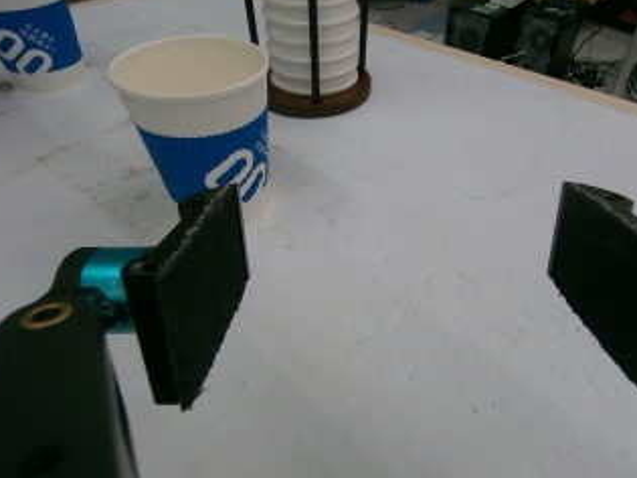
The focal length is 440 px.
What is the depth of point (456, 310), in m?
0.226
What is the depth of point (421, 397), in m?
0.192
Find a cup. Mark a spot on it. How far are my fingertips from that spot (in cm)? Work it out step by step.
Where the fingertips would meet: at (398, 259), depth: about 11.2 cm
Cup: at (189, 80), depth: about 25.3 cm
Ahead = object depth - fingertip depth = 25.3 - 11.2 = 14.1 cm
Right of the fingertips: about -11.0 cm
Down from the fingertips: about -9.6 cm
Total distance = sqrt(ahead^2 + right^2 + down^2) = sqrt(14.1^2 + (-11.0)^2 + (-9.6)^2) = 20.3 cm
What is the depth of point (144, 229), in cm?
26.4
